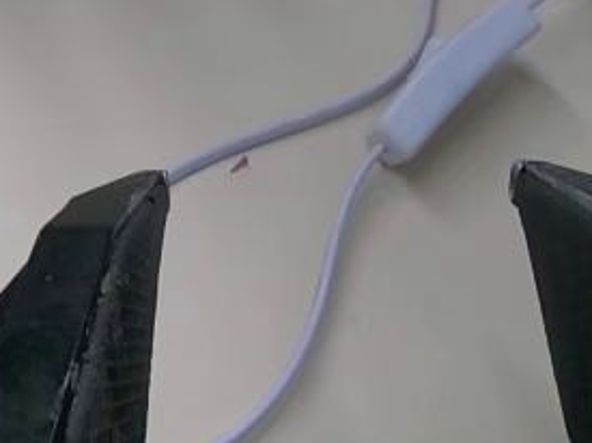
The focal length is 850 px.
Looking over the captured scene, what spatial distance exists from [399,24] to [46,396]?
0.231 metres

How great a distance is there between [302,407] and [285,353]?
0.014 meters

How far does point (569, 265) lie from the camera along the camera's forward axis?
0.288ft

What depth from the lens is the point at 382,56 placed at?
0.270 meters

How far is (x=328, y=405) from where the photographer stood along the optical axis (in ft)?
0.730

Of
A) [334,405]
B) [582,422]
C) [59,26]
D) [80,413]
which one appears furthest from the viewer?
[59,26]

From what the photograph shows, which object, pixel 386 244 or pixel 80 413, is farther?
pixel 386 244

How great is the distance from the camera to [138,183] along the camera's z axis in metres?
0.094

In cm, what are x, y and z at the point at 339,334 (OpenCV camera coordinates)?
(1.1, 2.9, 23.0)

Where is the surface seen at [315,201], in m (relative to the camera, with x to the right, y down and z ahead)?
(0.005, -0.006, 0.247)

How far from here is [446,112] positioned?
24.6 centimetres

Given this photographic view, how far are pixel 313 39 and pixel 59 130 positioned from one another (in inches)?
3.39

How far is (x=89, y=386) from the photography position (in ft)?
0.221

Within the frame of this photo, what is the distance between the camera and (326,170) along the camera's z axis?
251mm

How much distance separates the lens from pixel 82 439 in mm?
65

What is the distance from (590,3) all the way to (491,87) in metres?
0.050

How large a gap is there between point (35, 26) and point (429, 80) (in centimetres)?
13.4

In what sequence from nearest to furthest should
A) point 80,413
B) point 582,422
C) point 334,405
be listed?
point 80,413
point 582,422
point 334,405

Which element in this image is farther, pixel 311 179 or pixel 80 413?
pixel 311 179

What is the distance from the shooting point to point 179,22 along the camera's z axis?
0.914ft

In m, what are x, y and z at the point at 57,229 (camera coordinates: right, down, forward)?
(-0.023, 0.001, 0.080)

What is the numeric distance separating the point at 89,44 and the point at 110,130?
1.41 inches

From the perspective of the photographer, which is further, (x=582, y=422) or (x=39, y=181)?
(x=39, y=181)
